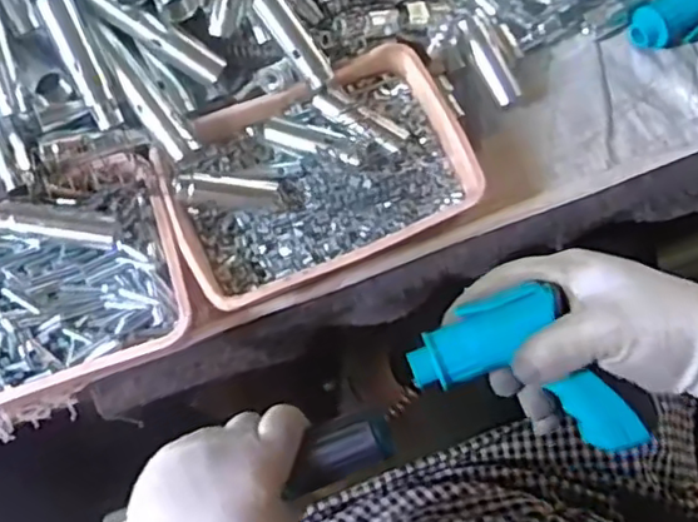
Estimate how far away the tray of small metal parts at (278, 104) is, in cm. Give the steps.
Edge pixels: (173, 235), (458, 118)
Physical size ≈ 21.6 cm
Size in the image = √((458 - 173)² + (235 - 118)²) = 308 px
Focal length ≈ 750 px
Distance = focal length × physical size / size in the image = 750 × 21.6 / 308 = 52.6 cm
